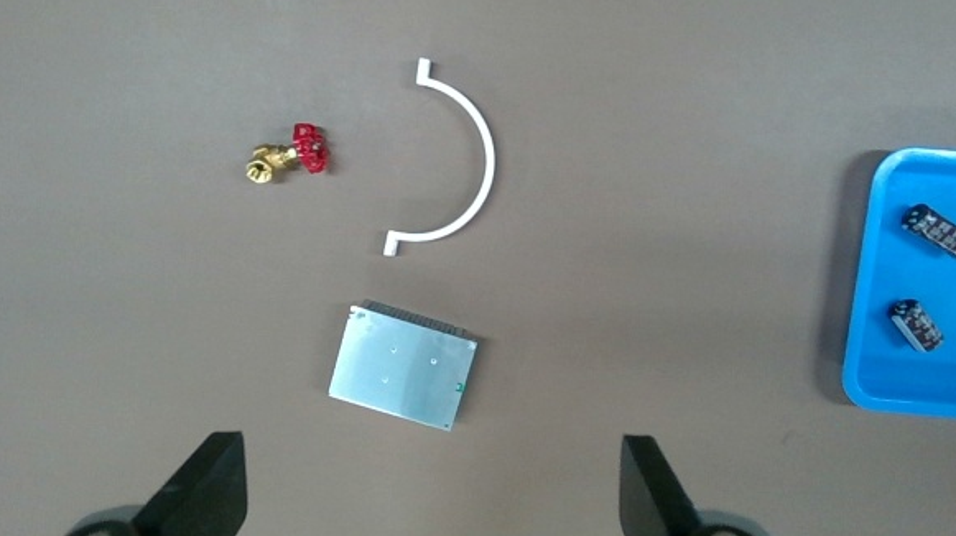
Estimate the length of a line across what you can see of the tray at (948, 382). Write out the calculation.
Actual span ≈ 26.3 cm
Edge pixels: (918, 148), (918, 413)
Span in the image = 413 - 148 = 265 px
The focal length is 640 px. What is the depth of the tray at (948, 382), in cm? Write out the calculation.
Depth = focal length × actual span / span in the image = 640 × 26.3 / 265 = 63.5 cm
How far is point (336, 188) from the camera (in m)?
0.655
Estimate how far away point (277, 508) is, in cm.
70.0
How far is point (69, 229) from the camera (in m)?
0.670
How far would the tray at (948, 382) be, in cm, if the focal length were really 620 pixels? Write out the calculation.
Depth = focal length × actual span / span in the image = 620 × 26.3 / 265 = 61.5 cm
